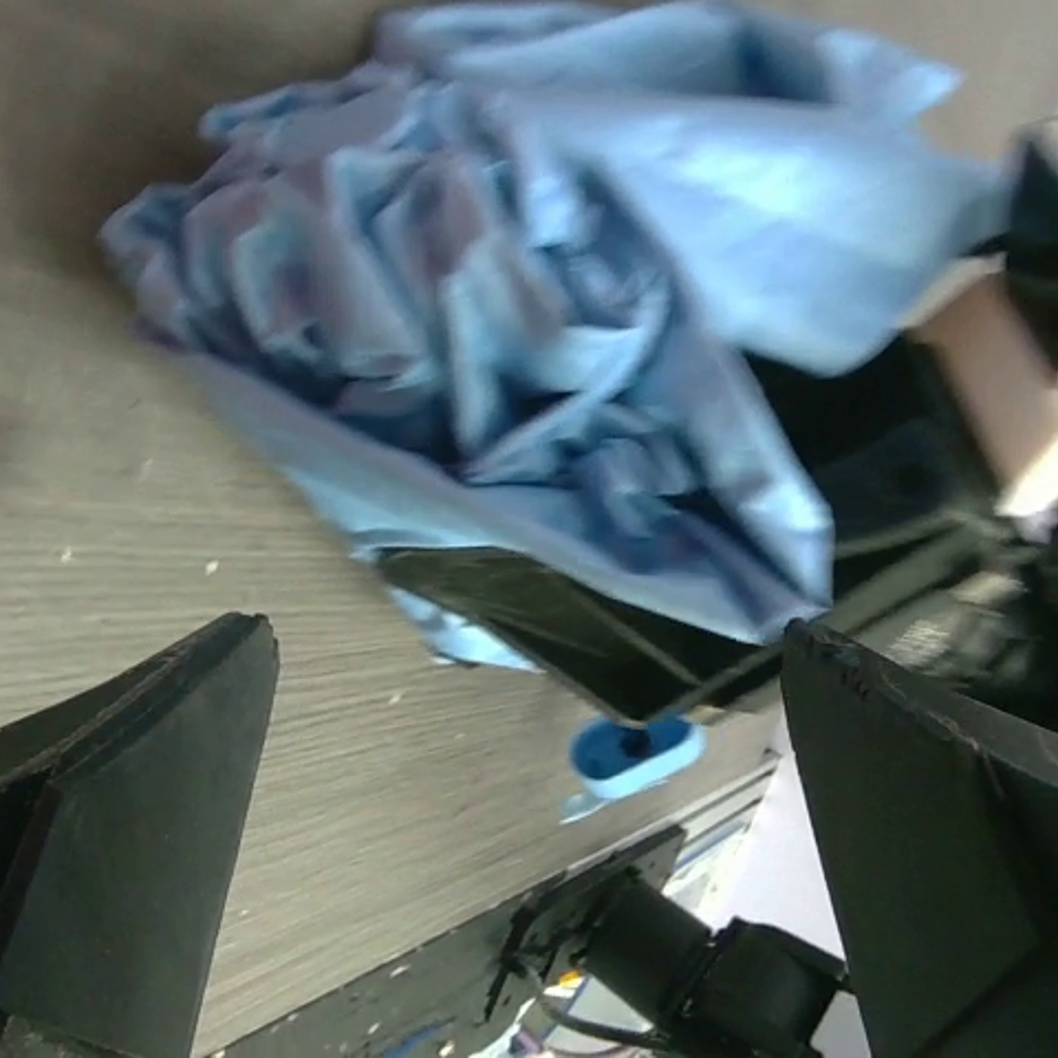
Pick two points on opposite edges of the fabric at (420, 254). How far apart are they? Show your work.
True span ≈ 15.0 cm
Edges: (141, 195), (874, 352)
Apparent span = sqrt((874 - 141)^2 + (352 - 195)^2) = 750 px
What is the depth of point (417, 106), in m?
0.13
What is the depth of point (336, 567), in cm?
23.2
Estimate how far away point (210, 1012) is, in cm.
26.9
